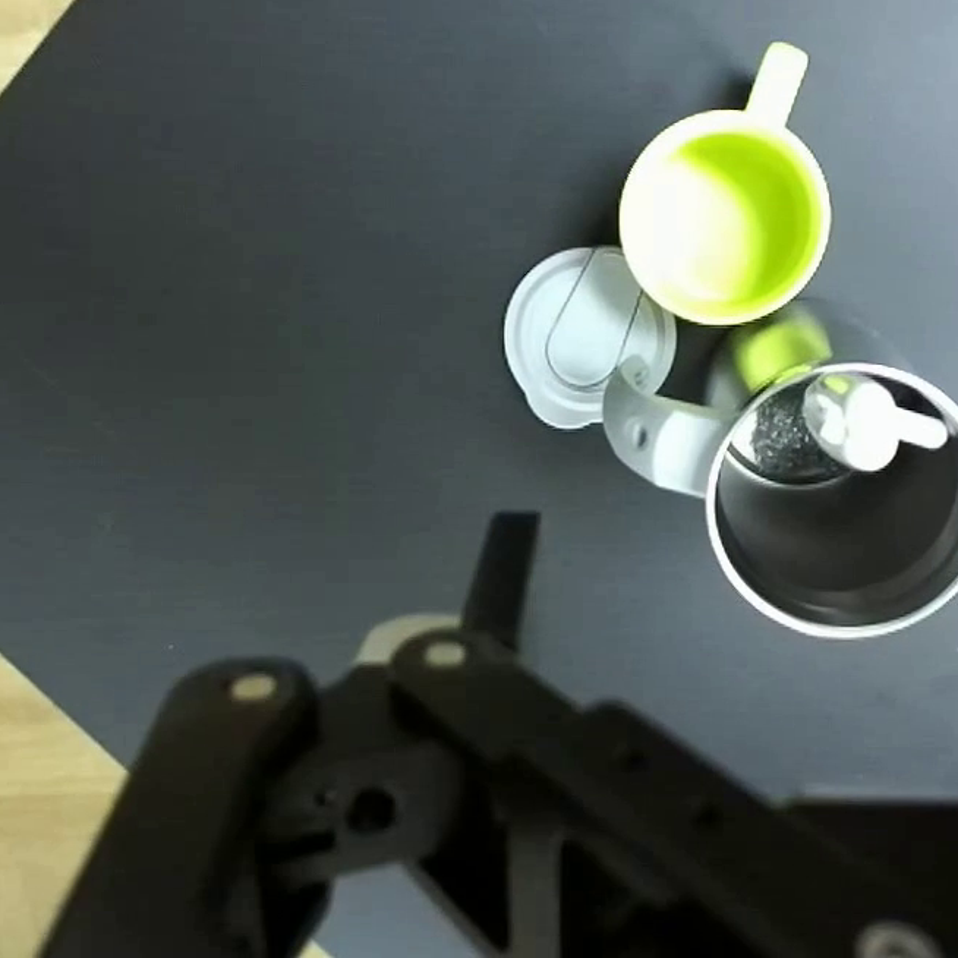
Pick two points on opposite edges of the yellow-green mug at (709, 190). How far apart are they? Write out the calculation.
Real size ≈ 8.4 cm
Edge pixels: (619, 205), (823, 173)
Apparent size = √((823 − 619)² + (205 − 173)²) = 206 px
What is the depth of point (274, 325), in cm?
55.7
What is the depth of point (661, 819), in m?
0.084
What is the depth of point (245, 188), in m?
0.545
